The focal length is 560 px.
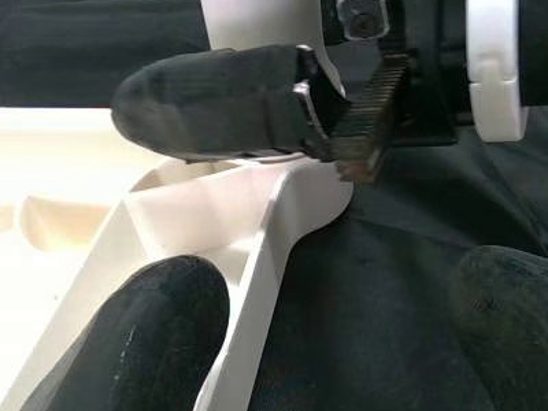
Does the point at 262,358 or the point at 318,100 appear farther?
the point at 262,358

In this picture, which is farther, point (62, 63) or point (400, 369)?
point (62, 63)

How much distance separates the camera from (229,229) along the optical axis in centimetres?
19.5

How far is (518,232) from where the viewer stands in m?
0.204

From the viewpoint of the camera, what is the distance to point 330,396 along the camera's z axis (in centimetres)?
16.1

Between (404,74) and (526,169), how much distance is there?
0.378 feet

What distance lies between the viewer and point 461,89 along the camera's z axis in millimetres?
138

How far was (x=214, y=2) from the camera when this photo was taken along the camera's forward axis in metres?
0.178

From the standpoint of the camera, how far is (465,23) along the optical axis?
0.128 m

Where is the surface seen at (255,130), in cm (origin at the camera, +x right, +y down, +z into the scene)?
(-0.4, -1.8, 13.6)

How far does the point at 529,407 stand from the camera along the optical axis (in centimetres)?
7.2

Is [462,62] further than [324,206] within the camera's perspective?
No

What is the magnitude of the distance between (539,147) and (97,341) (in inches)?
8.72

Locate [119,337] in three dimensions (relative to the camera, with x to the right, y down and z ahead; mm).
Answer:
(-19, 17, 69)

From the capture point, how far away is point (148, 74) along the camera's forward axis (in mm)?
144

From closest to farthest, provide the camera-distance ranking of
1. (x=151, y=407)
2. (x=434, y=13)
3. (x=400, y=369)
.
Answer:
(x=151, y=407) → (x=434, y=13) → (x=400, y=369)

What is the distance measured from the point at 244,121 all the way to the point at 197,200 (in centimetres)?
6.0

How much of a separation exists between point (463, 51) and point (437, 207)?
0.095 m

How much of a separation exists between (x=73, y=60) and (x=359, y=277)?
8.65 inches

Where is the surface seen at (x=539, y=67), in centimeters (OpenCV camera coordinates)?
(6.0, -3.1, 12.6)

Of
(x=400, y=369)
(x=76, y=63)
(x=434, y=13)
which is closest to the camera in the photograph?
(x=434, y=13)

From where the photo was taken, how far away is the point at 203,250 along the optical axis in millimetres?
197

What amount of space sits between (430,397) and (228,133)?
9.5 centimetres
